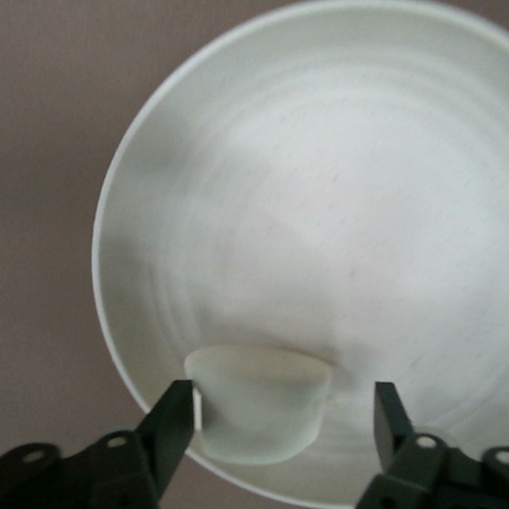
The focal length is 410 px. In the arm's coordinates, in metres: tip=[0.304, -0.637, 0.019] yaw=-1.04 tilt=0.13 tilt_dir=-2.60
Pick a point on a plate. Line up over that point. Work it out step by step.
Plate: at (370, 188)
Where the gripper would land: (282, 414)
Error right in the picture ~ 0.037 m
Error up in the picture ~ 0.087 m
Picture right, in the arm's axes = (cos(yaw), sin(yaw)) = (cos(-1.04), sin(-1.04)) = (0.506, -0.862)
Picture up, in the arm's axes = (-sin(yaw), cos(yaw)) = (0.862, 0.506)
Move = error right * picture right + error up * picture up = 0.037 * (0.506, -0.862) + 0.087 * (0.862, 0.506) = (0.094, 0.012) m
Goal = tip + move = (0.304, -0.637) + (0.094, 0.012) = (0.398, -0.625) m
Distance to move = sqrt(0.094**2 + 0.012**2) = 0.095 m
Lined up before moving (within 0.02 m)? 0.095 >= 0.02, so no
